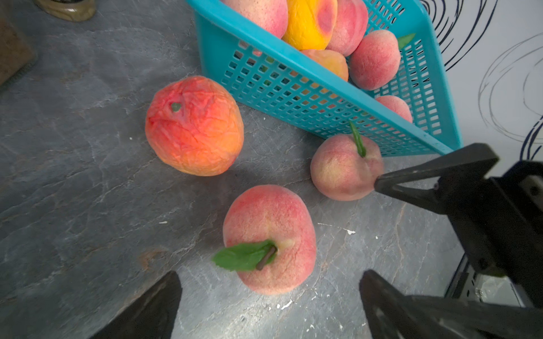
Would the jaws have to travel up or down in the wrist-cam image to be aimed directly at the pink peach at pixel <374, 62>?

Up.

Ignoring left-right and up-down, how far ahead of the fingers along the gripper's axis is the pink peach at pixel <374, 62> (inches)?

10.5 in.

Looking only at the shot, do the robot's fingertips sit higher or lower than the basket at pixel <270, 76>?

Lower.

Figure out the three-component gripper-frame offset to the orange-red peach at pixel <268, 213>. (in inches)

Left 0.0 in / up 0.1 in / forward 1.7 in.

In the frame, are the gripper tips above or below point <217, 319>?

Above.

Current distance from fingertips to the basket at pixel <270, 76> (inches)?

5.5 in.

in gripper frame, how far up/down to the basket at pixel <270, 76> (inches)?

Up 3.2 in.

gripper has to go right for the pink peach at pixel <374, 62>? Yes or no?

Yes.

